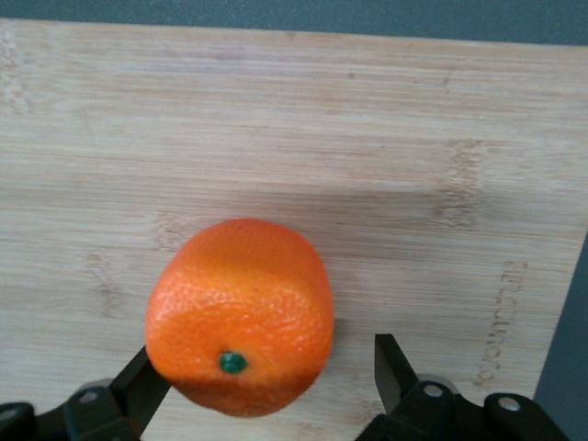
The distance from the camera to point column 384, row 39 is 5.2 inches.
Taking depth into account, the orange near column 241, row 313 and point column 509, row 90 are 5.0 inches apart.
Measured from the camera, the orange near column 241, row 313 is 4.2 inches away.
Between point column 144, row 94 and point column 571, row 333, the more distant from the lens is point column 571, row 333.
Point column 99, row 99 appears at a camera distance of 5.6 inches.
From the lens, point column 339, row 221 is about 6.0 inches away.
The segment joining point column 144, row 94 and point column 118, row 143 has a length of 0.9 inches.
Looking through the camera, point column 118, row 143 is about 5.8 inches away.
